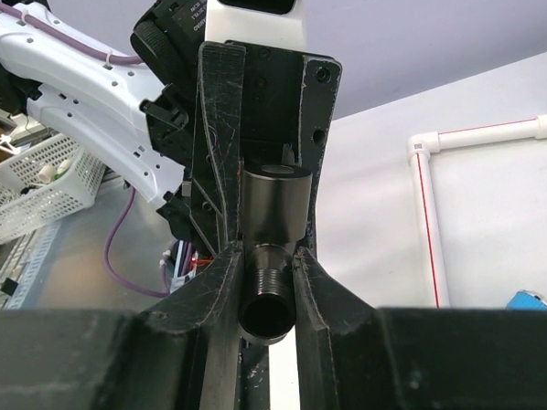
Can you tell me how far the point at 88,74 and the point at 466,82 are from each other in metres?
0.615

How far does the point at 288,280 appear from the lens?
0.431 feet

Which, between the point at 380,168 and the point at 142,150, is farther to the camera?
the point at 380,168

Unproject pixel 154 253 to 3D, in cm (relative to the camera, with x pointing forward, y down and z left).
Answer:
(64.8, 8.8, 21.6)

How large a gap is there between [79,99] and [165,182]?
139 millimetres

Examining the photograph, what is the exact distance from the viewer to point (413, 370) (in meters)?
0.031

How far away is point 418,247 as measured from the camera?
0.466 metres

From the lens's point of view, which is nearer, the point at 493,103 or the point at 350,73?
the point at 493,103

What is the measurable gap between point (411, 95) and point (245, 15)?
56.6 centimetres

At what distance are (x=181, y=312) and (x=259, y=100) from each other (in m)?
0.148

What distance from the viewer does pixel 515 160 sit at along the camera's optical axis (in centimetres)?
49.9

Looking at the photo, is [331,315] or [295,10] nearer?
[331,315]

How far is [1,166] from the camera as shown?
943 millimetres

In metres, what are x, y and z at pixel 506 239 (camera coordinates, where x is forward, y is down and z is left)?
(0.431, 0.042, -0.283)

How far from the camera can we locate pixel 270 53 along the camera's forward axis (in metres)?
0.191

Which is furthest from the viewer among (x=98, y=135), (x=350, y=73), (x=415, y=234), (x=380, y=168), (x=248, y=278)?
(x=350, y=73)

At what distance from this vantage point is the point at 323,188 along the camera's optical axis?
60.0 cm

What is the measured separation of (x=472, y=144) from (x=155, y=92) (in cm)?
45.4

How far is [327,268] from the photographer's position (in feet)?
1.630

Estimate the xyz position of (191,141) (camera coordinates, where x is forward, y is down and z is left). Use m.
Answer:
(0.311, -0.055, 0.071)

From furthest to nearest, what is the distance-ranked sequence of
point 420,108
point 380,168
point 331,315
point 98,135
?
point 420,108 → point 380,168 → point 98,135 → point 331,315

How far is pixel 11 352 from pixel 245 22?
194 mm

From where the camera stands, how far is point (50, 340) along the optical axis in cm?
3.3
